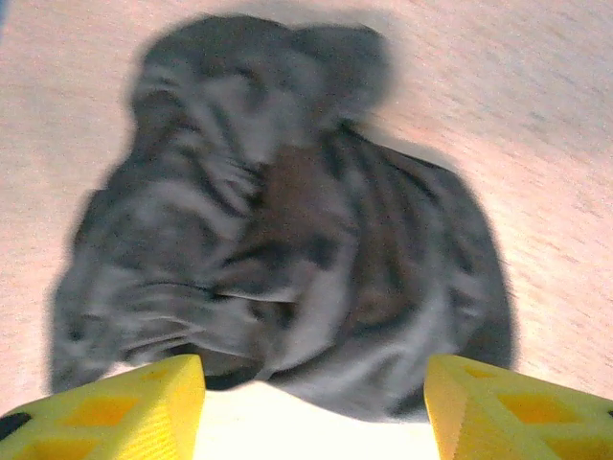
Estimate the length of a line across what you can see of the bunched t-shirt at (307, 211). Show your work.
Physical span ≈ 28.9 cm
Edges: (95, 193), (489, 227)
Span in pixels = √((489 − 95)² + (227 − 193)²) = 395 px
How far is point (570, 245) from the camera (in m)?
0.232
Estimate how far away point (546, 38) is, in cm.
25.0
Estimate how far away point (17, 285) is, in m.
0.393
